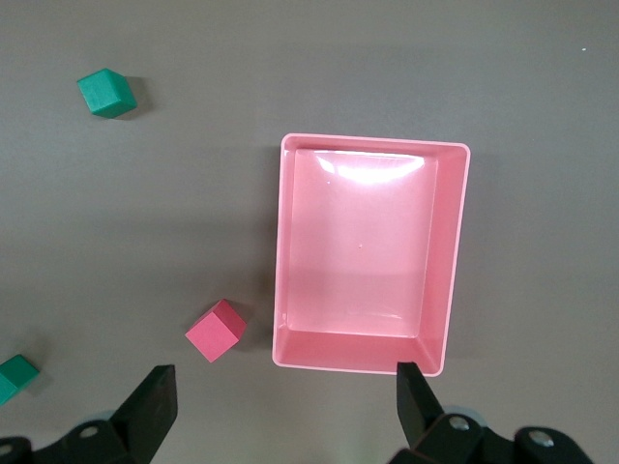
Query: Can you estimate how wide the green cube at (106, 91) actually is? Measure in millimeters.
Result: Probably around 63 mm.
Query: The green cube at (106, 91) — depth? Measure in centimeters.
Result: Roughly 52.3 cm.
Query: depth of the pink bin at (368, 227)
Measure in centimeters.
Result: Looks like 58.8 cm.
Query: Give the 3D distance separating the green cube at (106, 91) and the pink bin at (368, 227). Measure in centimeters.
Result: ~42.9 cm
